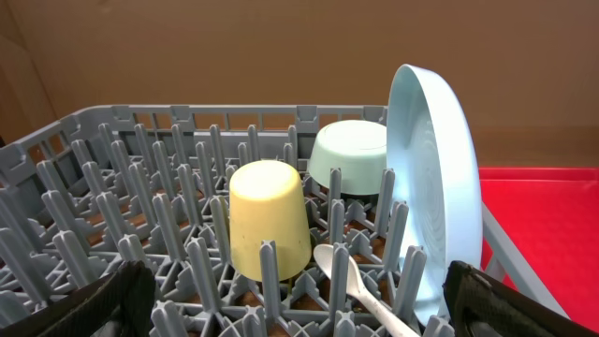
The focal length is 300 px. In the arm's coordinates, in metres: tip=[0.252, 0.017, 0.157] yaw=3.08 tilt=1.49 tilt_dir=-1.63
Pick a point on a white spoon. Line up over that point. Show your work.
White spoon: pixel (360, 292)
Where the gripper would land: below the image
Gap right in the image ≈ 0.048 m
Gap up in the image ≈ 0.095 m
Image right, in the arm's axes = (cos(yaw), sin(yaw)) = (cos(3.08), sin(3.08)) = (-0.998, 0.062)
Image up, in the arm's axes = (-sin(yaw), cos(yaw)) = (-0.062, -0.998)
Move = gap right × image right + gap up × image up = 0.048 × (-0.998, 0.062) + 0.095 × (-0.062, -0.998) = (-0.054, -0.092) m
Goal = tip + move = (0.252, 0.017) + (-0.054, -0.092) = (0.198, -0.075) m
Length of the move = √((-0.054)² + (-0.092)²) = 0.107 m
Already lined up (within 0.02 m)? 0.107 ≥ 0.02, so no
